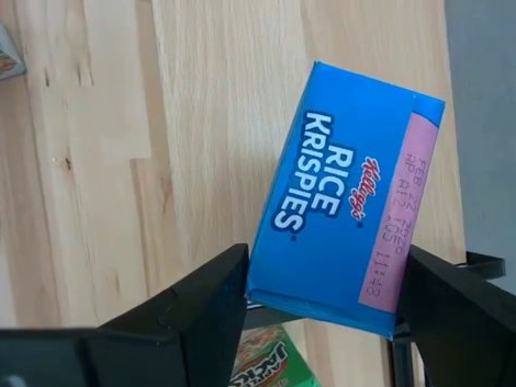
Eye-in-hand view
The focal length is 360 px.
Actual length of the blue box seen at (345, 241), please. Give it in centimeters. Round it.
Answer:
Best guess, 7 cm.
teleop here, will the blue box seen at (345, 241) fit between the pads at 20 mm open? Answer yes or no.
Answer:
No
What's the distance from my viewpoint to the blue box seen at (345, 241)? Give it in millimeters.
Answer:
94 mm.
